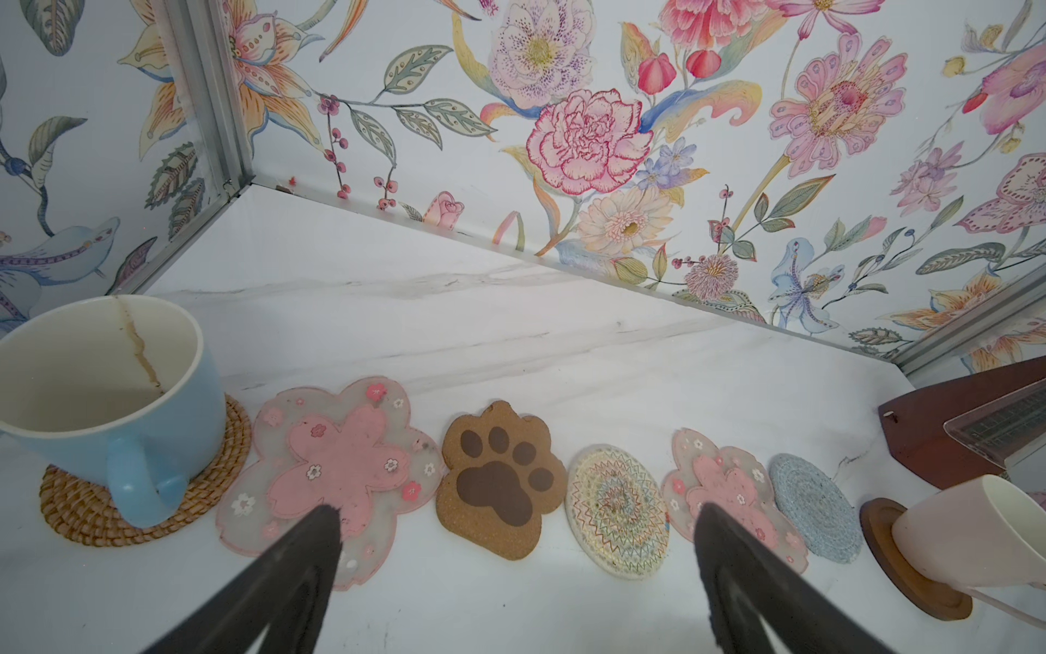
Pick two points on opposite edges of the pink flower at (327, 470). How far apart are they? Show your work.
True span ≈ 13.6 cm
Edge pixels: (253, 439), (417, 509)
Span in the image = √((417 − 253)² + (509 − 439)²) = 178 px
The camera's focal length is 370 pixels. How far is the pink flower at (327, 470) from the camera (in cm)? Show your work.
Depth = focal length × true span ÷ span in the image = 370 × 13.6 ÷ 178 = 28.3 cm
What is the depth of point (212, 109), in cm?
43.3
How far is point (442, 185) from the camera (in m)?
0.520
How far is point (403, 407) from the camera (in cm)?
33.9
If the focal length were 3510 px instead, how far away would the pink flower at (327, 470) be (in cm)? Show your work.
Depth = focal length × true span ÷ span in the image = 3510 × 13.6 ÷ 178 = 268.2 cm
